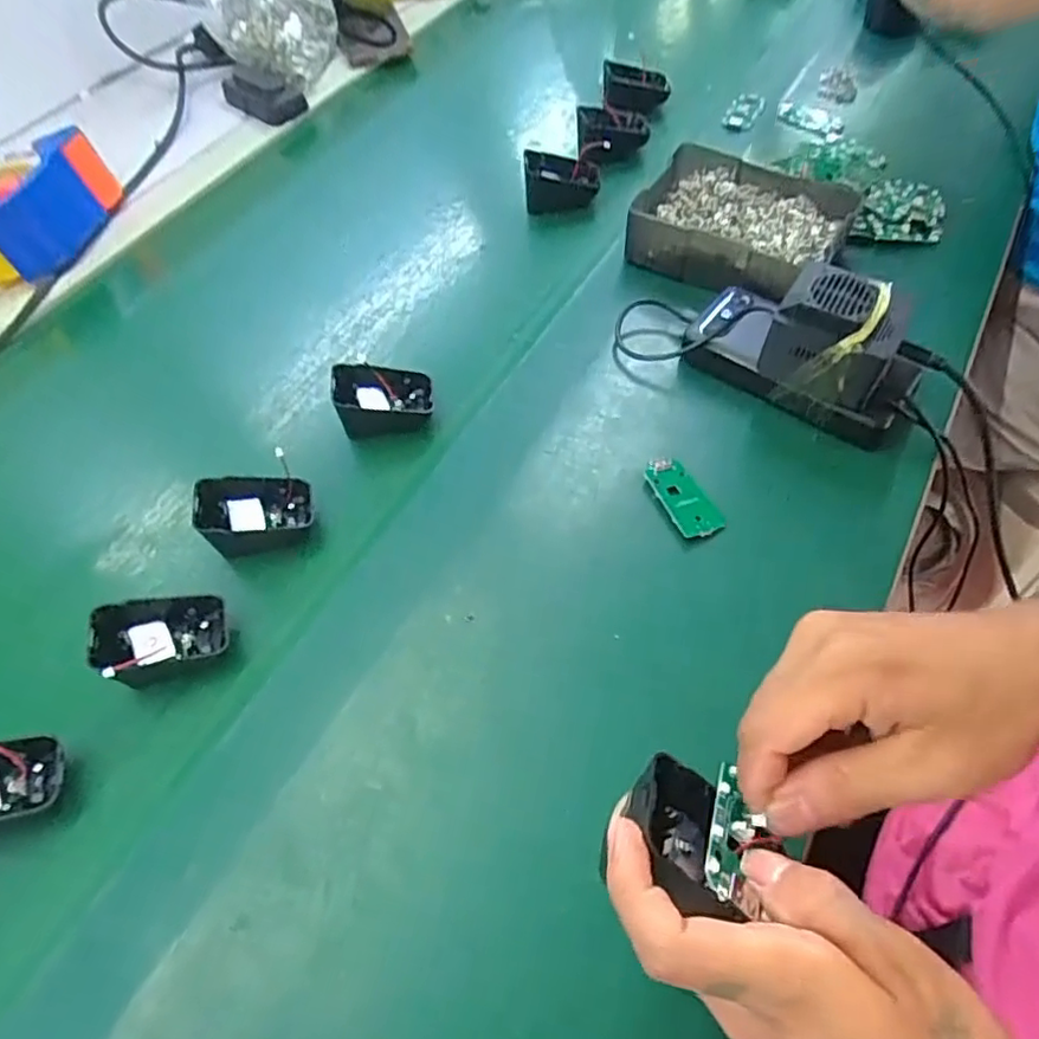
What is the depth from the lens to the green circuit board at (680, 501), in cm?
44.8
